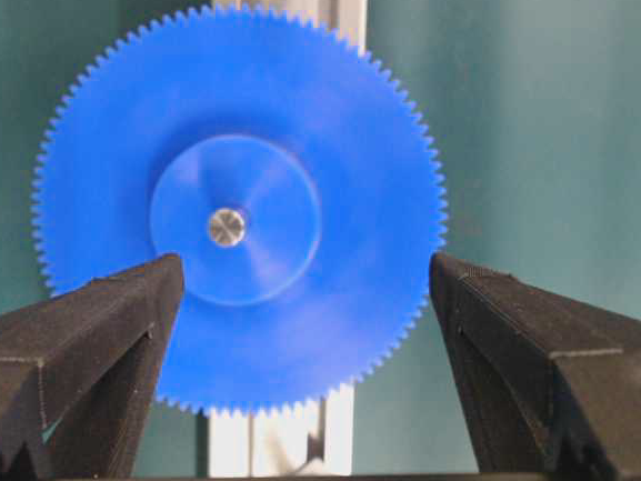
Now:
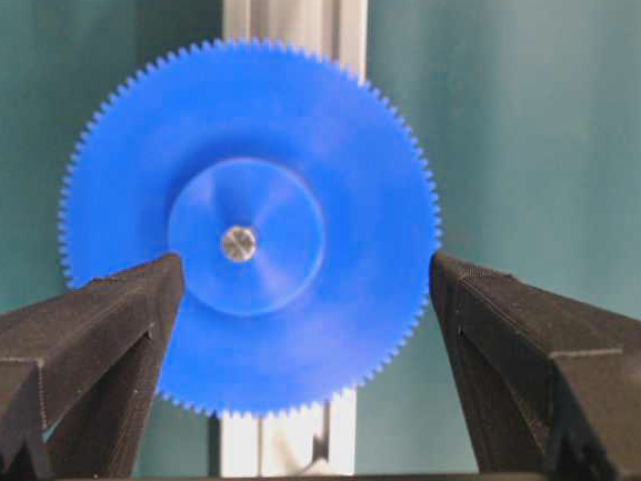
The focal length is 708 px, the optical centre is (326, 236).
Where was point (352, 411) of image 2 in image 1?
[349, 409]
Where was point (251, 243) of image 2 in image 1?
[240, 227]
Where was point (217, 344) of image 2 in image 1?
[203, 338]
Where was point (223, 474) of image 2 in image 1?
[212, 475]
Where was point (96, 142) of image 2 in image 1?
[71, 119]
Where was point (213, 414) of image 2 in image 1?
[200, 412]
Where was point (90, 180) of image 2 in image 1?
[65, 158]
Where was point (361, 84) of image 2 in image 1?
[361, 55]
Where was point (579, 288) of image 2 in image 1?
[591, 278]
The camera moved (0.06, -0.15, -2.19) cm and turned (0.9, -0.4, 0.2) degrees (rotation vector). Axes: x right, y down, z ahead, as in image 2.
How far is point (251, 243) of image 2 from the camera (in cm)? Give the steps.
In image 1: (240, 227)
Lens distortion: small
Corrected for the turn = (240, 227) rotated by (-0.9, 0.4, -0.2) degrees = (245, 238)
Disparity in x = 245 − 251 = -6 px, too small to triangulate
Depth ≈ 25.3 cm
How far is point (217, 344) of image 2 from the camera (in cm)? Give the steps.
In image 1: (203, 338)
Lens distortion: small
Corrected for the turn = (203, 338) rotated by (-0.9, 0.4, -0.2) degrees = (208, 350)
Disparity in x = 208 − 217 = -9 px, too small to triangulate
Depth ≈ 28.2 cm
